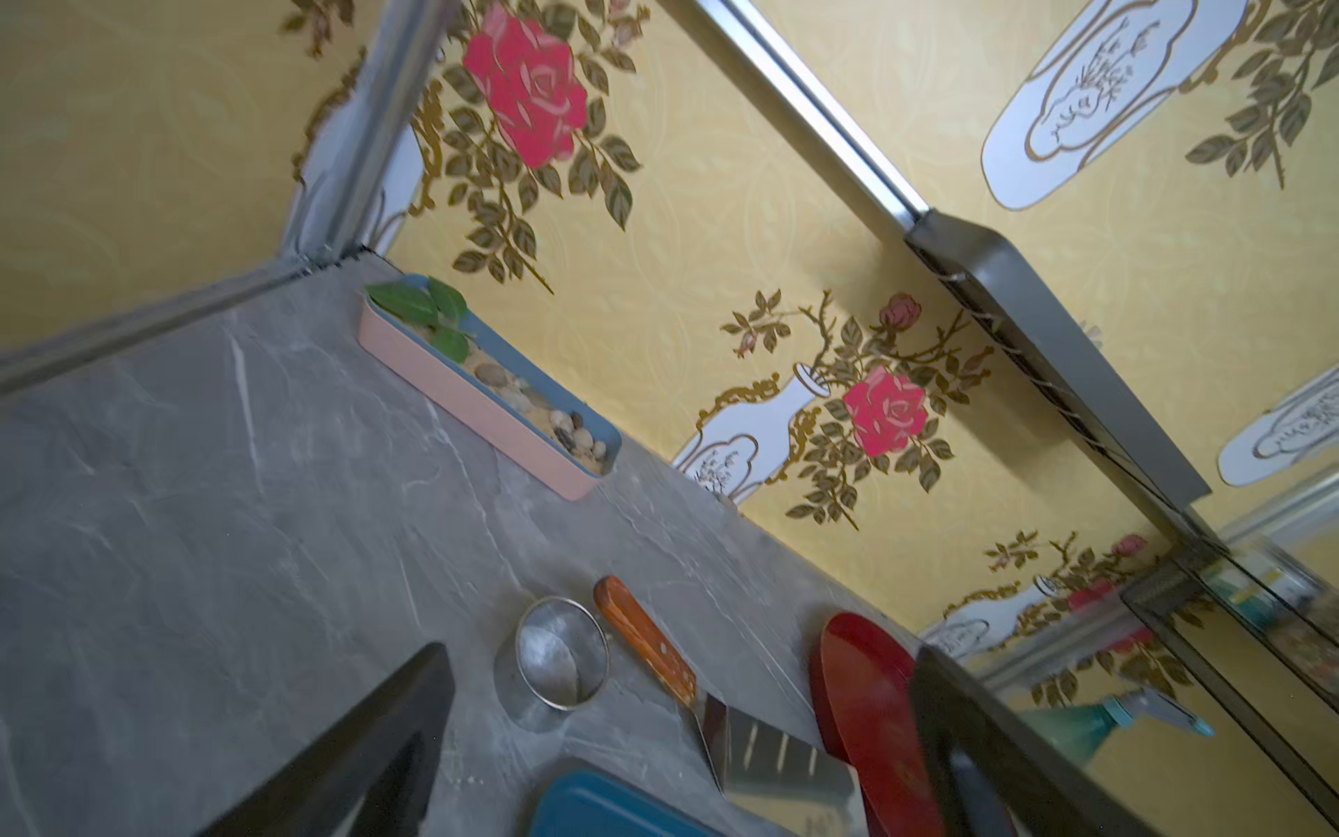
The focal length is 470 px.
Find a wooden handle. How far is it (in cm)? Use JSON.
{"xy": [616, 602], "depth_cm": 33.7}
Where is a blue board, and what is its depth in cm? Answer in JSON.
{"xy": [588, 806], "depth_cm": 29.2}
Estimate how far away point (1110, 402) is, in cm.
43.7
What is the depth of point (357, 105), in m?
0.450
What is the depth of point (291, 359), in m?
0.373
